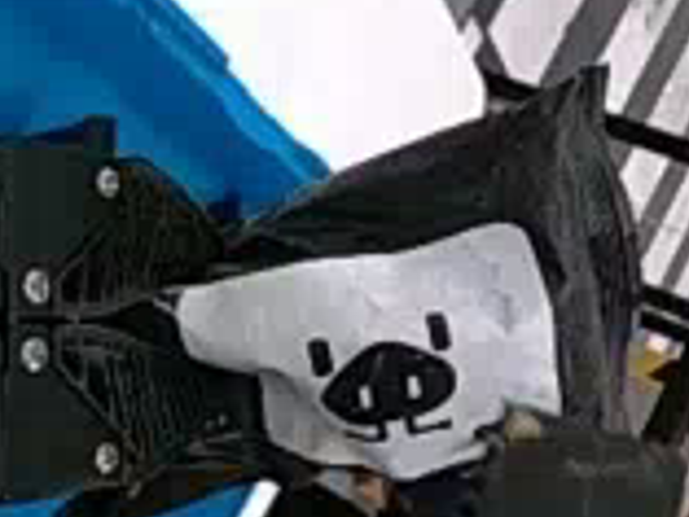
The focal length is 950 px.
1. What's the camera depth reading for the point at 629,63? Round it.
~3.2 m
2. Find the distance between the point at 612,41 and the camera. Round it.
~3.0 m
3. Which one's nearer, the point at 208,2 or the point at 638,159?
the point at 208,2
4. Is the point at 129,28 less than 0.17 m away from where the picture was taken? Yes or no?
no
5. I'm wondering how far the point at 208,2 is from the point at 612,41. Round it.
~2.8 m
